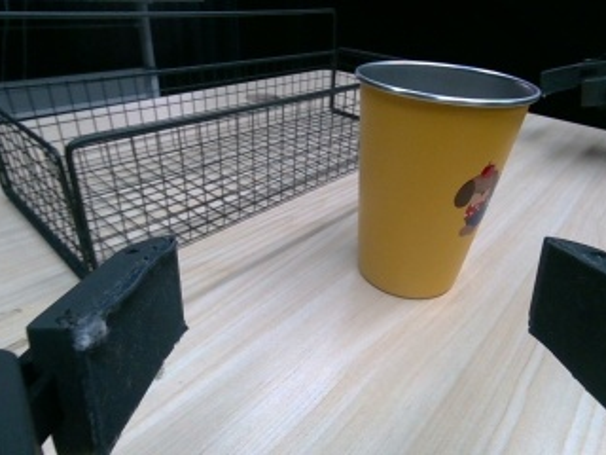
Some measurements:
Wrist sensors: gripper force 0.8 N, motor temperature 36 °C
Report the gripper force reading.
0.8 N
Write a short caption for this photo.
A yellow metal cup stands beside a wire basket on a light wooden table, between two gripper fingers.
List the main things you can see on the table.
A yellow cup and a black wire basket
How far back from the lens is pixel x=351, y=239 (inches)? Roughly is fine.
Maybe 11 in.
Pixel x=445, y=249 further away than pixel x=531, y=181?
No.
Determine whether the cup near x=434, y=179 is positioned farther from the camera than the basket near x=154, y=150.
No.
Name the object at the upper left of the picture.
It is a black wire mesh basket.
